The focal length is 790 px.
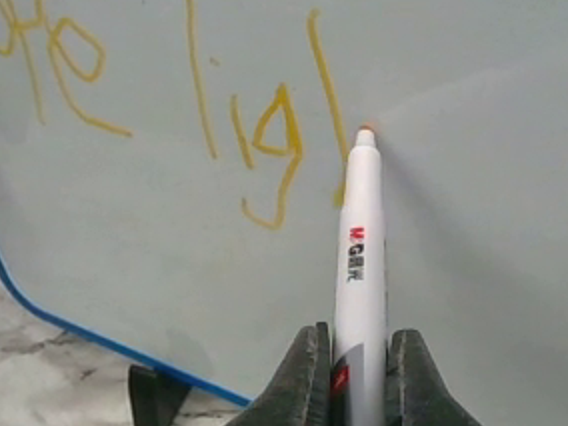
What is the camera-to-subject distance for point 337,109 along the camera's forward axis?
198 mm

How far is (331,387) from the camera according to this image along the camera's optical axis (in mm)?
117

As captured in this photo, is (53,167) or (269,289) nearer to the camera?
(269,289)

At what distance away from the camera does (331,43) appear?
187mm

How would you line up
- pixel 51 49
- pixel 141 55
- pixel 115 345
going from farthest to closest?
1. pixel 115 345
2. pixel 51 49
3. pixel 141 55

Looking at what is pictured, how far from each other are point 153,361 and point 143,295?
40mm

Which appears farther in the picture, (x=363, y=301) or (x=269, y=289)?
(x=269, y=289)

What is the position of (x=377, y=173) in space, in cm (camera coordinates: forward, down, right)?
(17.6, -0.9, 2.1)

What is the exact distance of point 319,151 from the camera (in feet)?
0.691

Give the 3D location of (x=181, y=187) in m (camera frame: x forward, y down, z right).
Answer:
(0.252, -0.008, -0.031)

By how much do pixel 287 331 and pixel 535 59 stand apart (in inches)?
5.52

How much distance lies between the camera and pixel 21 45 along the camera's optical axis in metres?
0.255

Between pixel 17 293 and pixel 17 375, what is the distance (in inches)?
1.66

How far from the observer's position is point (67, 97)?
258 millimetres

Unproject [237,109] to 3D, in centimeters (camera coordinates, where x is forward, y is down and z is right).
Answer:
(21.9, -2.8, -1.2)

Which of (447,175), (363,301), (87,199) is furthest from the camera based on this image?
(87,199)

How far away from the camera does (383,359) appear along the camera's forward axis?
0.427ft

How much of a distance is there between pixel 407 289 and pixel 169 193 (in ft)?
0.277

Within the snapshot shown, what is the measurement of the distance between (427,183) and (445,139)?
0.050ft

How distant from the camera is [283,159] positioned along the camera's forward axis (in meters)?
0.220

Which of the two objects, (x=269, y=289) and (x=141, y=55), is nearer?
(x=141, y=55)

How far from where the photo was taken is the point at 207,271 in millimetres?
272

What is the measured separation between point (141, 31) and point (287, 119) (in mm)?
47
